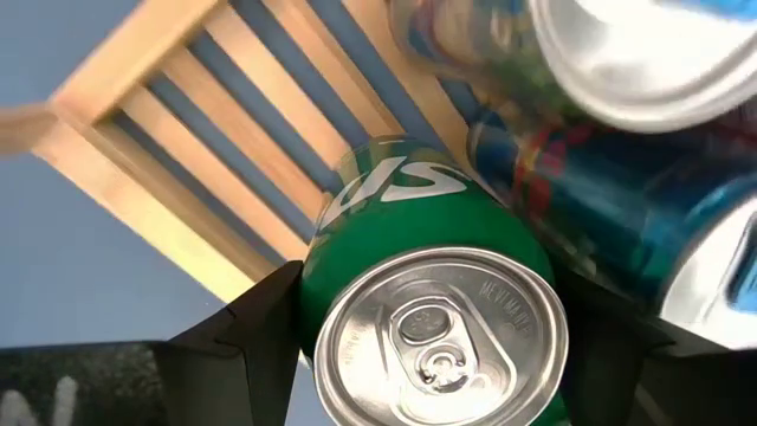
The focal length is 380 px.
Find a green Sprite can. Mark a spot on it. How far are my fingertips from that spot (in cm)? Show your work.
Where the fingertips would meet: pixel (418, 280), depth ≈ 10.9 cm
Green Sprite can: pixel (434, 327), depth ≈ 7.2 cm
Ahead = object depth − fingertip depth = 7.2 − 10.9 = -3.7 cm
Right of the fingertips ≈ -0.1 cm
Down from the fingertips ≈ 0.2 cm
Straight-line distance = √(ahead² + right² + down²) = √((-3.7)² + (-0.1)² + 0.2²) = 3.7 cm
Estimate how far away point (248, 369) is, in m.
0.064
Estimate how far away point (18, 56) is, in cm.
15.1
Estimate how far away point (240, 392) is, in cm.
6.2
